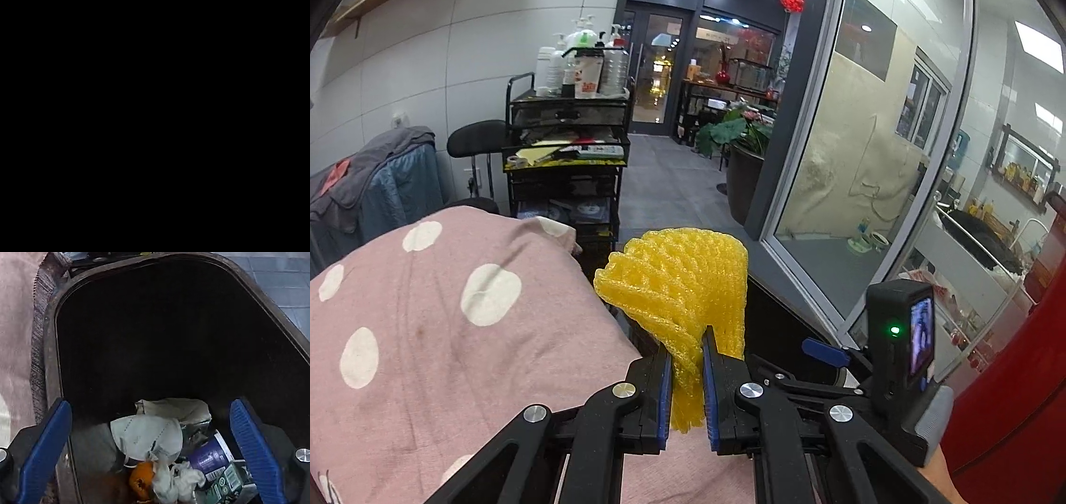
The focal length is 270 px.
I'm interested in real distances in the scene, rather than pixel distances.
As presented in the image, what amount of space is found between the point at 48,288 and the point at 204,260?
0.207 meters

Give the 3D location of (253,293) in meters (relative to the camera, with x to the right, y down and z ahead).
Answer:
(0.097, -0.080, 0.242)

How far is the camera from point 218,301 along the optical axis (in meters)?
0.306

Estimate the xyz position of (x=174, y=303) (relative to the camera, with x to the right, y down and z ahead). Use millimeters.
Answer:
(25, -94, 336)

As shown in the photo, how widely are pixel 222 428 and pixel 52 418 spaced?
1.219ft

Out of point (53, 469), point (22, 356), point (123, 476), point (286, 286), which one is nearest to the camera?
point (53, 469)

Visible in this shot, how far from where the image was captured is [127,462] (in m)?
0.405

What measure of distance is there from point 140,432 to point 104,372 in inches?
4.33

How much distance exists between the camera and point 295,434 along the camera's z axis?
0.759ft

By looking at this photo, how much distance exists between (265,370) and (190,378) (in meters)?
0.192

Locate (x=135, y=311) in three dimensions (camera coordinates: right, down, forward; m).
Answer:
(-0.024, -0.083, 0.330)

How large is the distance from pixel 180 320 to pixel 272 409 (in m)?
0.170

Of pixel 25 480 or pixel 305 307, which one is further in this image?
pixel 305 307

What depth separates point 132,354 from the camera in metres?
0.387

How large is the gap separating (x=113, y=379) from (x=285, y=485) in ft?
1.188

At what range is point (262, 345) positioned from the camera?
10.06 inches

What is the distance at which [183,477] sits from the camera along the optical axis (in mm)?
369

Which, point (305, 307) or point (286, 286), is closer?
point (305, 307)

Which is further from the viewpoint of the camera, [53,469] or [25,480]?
[53,469]

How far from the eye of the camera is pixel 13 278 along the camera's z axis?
0.254m

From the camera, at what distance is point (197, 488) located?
36.4 centimetres

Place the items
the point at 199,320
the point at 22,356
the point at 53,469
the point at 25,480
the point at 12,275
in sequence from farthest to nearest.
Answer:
the point at 199,320
the point at 12,275
the point at 22,356
the point at 53,469
the point at 25,480

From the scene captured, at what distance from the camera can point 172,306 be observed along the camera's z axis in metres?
0.338
